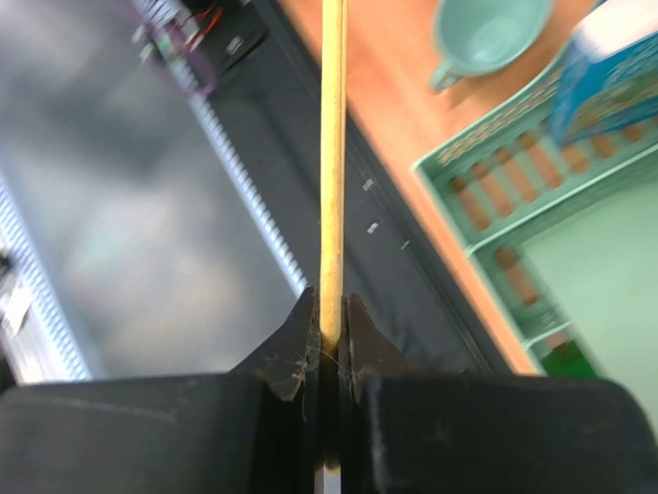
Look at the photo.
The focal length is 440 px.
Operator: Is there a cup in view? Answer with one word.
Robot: Yes
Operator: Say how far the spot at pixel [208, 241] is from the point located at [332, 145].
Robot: 18 inches.
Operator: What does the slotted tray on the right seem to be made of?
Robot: It seems to be made of plastic.
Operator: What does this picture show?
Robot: A dark gripper holds a thin yellow stick above a work area with a grey surface, a wooden surface, a green cup and a green slotted tray.
